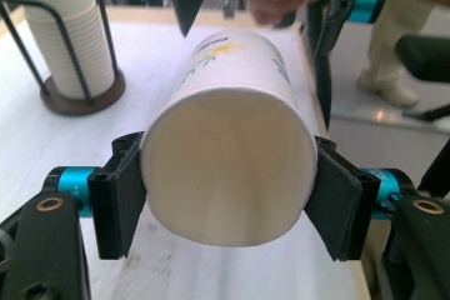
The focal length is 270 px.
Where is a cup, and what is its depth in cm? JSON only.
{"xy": [230, 154], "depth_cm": 8.6}
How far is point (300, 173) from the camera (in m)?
0.082
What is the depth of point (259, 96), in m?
0.076
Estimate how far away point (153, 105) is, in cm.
34.1
